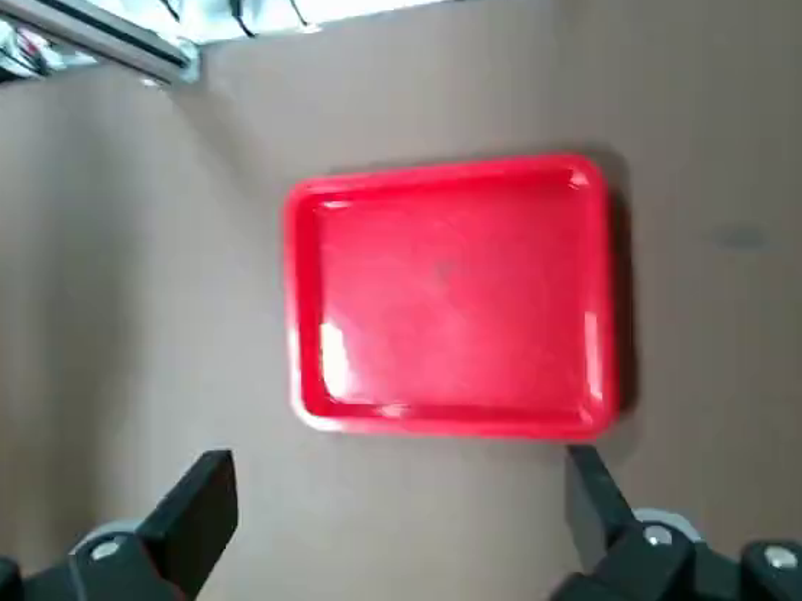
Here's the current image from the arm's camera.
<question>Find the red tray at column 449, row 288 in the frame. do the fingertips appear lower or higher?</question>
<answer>lower</answer>
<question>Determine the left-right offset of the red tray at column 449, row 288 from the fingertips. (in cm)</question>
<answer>right by 2.0 centimeters</answer>
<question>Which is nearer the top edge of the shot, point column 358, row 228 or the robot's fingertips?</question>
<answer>point column 358, row 228</answer>
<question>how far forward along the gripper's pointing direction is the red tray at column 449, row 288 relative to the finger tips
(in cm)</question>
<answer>42.3 centimeters</answer>
